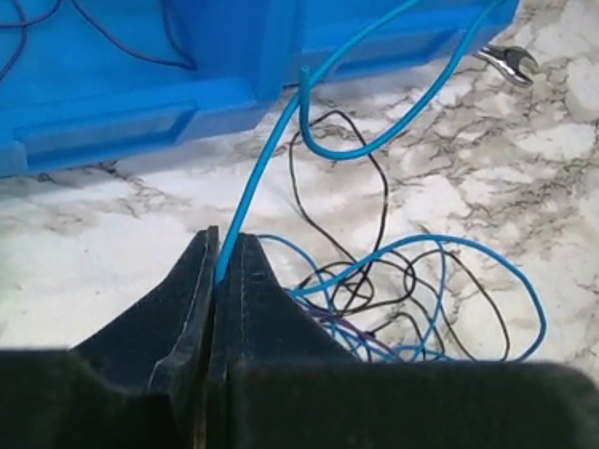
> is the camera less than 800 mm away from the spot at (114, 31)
Yes.
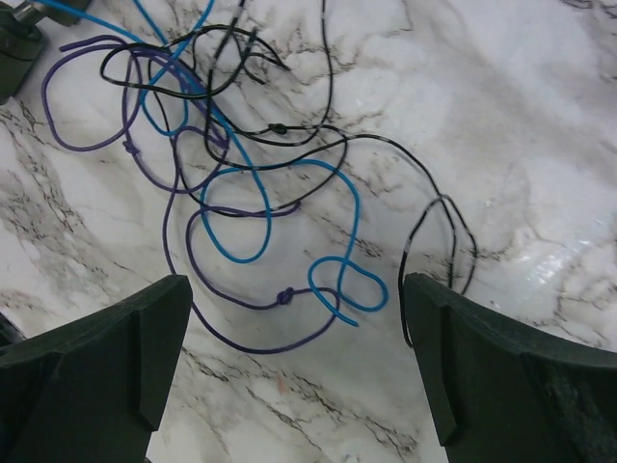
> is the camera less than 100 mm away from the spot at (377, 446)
No.
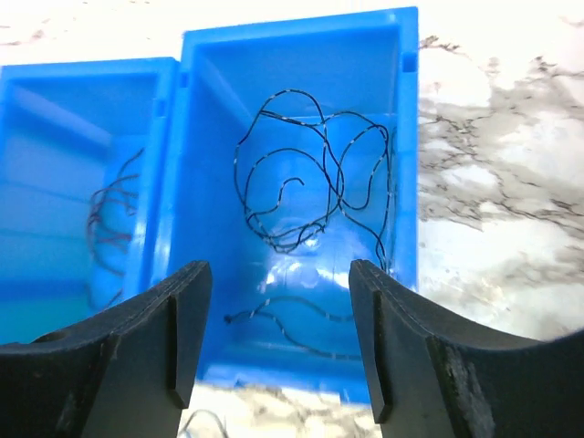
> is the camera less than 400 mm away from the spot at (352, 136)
Yes.
